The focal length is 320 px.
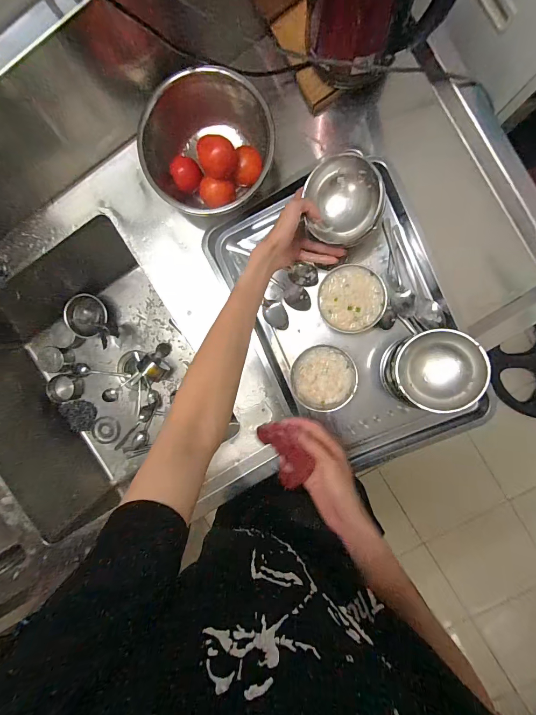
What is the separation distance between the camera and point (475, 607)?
1.733 metres

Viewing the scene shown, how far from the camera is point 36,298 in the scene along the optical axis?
950mm

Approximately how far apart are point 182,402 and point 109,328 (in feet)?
2.199

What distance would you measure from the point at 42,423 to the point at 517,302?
1.300 m

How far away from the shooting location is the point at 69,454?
109.8 cm

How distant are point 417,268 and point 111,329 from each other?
772mm

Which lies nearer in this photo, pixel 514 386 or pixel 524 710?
pixel 514 386

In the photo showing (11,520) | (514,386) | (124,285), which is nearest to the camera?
(11,520)

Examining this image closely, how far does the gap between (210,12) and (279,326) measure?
1.714ft

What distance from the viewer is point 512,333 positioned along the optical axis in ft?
4.368

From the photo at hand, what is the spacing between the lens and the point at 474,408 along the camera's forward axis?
54.7 centimetres

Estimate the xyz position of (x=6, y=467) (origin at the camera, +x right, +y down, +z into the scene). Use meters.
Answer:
(-0.760, 0.319, 0.943)

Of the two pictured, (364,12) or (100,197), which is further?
(100,197)

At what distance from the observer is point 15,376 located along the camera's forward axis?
0.946m

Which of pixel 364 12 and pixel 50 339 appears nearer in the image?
pixel 364 12

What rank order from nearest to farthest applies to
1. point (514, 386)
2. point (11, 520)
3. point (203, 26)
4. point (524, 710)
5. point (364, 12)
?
point (364, 12) → point (203, 26) → point (11, 520) → point (514, 386) → point (524, 710)

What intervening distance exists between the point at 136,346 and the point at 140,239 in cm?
39.5

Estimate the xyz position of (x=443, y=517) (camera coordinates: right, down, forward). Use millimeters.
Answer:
(962, 877, 1775)

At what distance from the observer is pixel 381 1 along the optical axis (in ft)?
1.473

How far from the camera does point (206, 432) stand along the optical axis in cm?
33.8

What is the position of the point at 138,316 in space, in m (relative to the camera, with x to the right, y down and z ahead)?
(-0.370, -0.116, 0.926)

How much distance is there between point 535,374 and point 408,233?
1.224 m

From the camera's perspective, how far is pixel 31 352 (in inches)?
37.97
